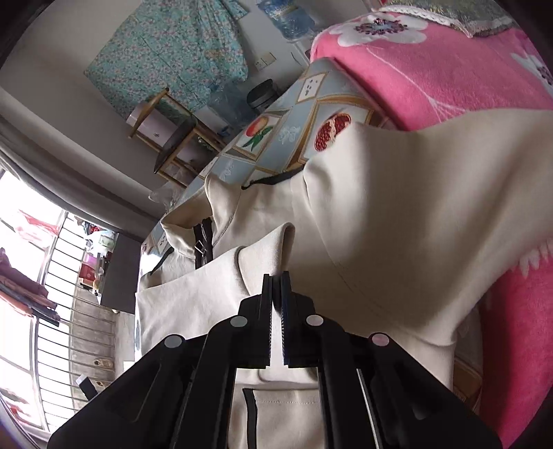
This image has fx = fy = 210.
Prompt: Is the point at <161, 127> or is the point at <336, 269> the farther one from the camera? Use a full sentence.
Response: Comparing how far the point at <161, 127> and the point at <336, 269> are from the camera, the farther is the point at <161, 127>.

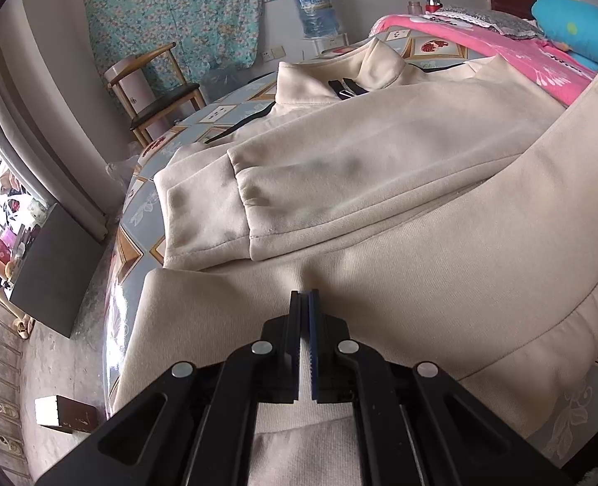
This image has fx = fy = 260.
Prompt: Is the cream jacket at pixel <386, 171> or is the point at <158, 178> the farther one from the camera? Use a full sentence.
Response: Comparing how far the cream jacket at pixel <386, 171> and the point at <158, 178> are from the camera, the farther is the point at <158, 178>.

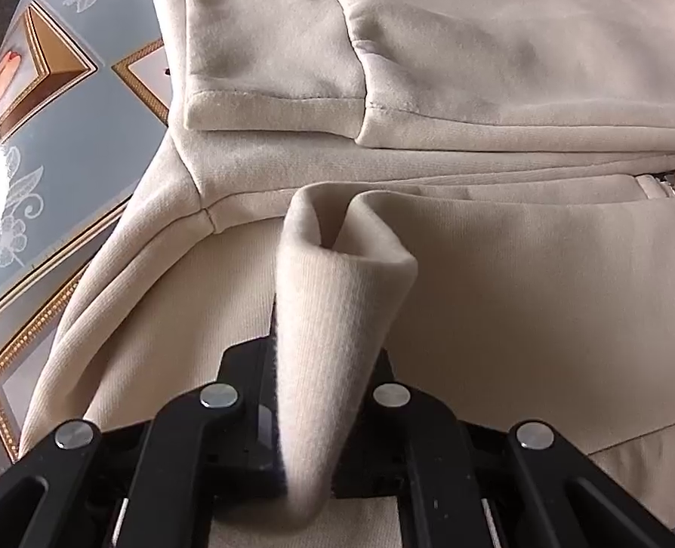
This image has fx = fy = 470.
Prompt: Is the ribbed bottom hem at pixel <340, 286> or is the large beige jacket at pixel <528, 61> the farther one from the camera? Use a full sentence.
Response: Comparing how far the ribbed bottom hem at pixel <340, 286> and the large beige jacket at pixel <528, 61> are from the camera, the farther is the large beige jacket.

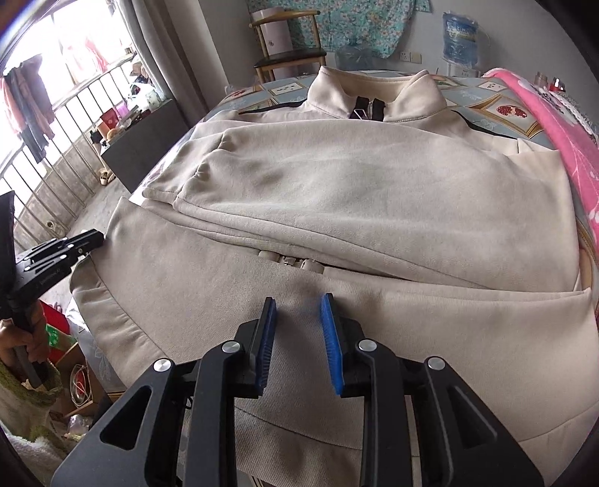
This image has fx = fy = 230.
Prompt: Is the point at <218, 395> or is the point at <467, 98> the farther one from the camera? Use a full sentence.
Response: Comparing how far the point at <218, 395> and the point at <467, 98> are from the camera, the farther is the point at <467, 98>.

